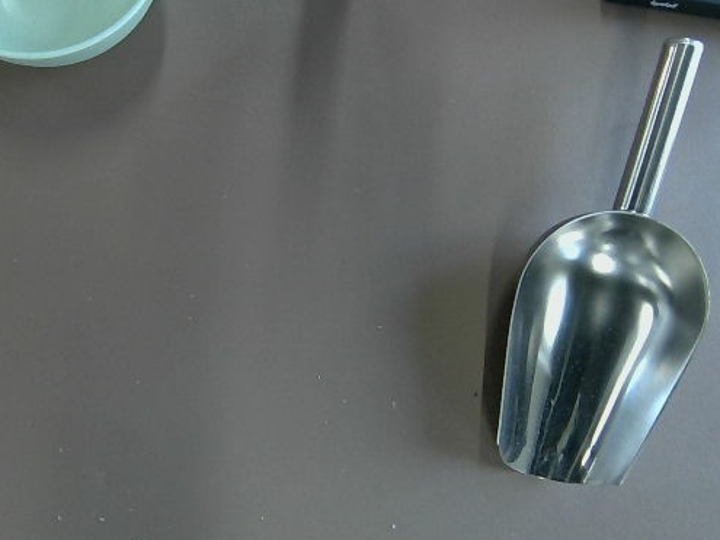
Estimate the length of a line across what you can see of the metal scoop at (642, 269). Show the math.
Actual size ≈ 8.7 cm
Endpoints: (548, 232), (708, 296)
Size in the image = √((708 − 548)² + (296 − 232)²) = 172 px
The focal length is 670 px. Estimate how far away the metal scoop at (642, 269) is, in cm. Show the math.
Distance = focal length × actual size / size in the image = 670 × 8.7 / 172 = 33.9 cm
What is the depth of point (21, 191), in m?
0.38
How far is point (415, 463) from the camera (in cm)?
36.6
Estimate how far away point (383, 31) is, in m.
0.40
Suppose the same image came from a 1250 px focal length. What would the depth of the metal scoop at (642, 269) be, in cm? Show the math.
Distance = focal length × actual size / size in the image = 1250 × 8.7 / 172 = 63.2 cm
